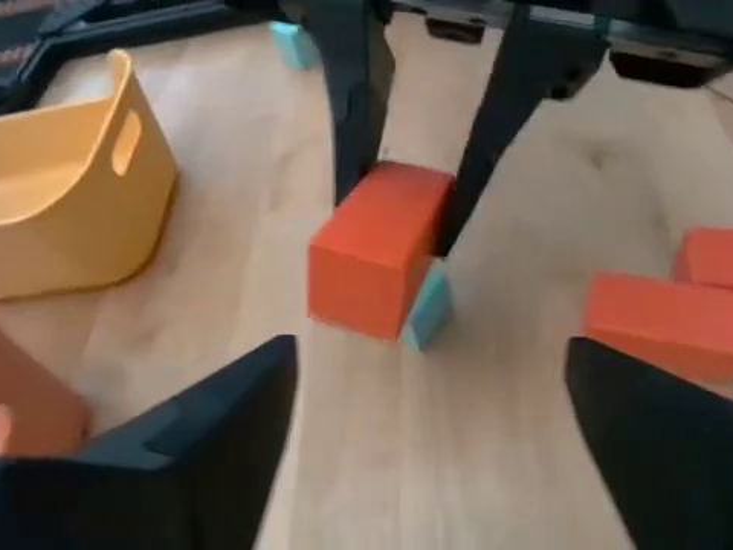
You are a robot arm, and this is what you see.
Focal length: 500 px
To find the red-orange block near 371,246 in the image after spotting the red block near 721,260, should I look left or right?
left
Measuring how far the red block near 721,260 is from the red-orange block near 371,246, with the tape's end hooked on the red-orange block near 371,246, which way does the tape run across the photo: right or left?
right
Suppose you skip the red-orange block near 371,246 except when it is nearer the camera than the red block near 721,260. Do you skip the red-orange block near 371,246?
no
